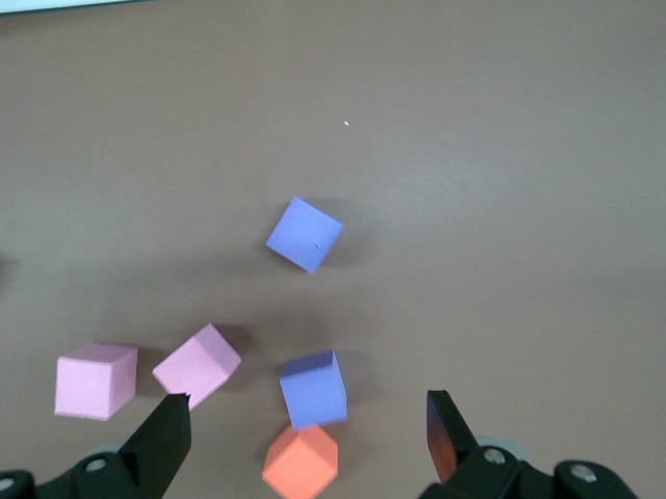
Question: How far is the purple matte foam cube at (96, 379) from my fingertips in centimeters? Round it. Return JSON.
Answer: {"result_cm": 38}

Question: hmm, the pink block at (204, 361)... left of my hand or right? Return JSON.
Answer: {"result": "left"}

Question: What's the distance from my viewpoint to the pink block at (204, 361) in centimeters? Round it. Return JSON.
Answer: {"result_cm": 43}

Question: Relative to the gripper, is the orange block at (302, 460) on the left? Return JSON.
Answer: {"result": true}

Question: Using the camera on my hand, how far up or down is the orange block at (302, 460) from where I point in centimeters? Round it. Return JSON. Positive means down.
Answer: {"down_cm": 20}

